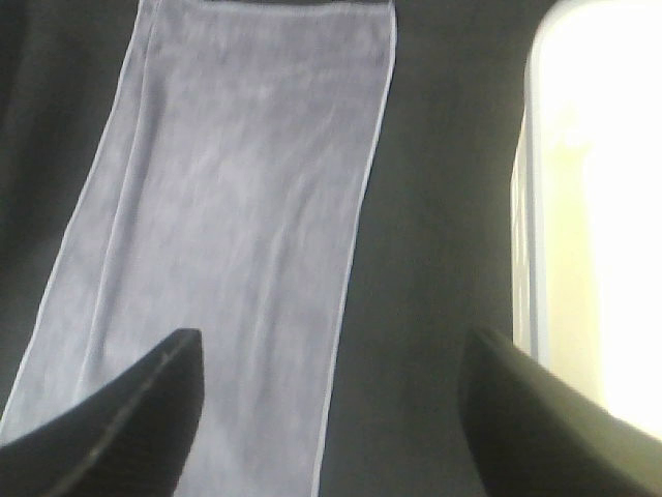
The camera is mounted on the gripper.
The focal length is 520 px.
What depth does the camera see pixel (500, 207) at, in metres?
About 0.464 m
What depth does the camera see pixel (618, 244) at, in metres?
About 0.437 m
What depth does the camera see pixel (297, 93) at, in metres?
About 0.529 m
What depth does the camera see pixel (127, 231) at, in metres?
About 0.525 m
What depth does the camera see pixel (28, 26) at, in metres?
About 0.610 m
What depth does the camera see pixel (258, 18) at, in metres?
About 0.558 m
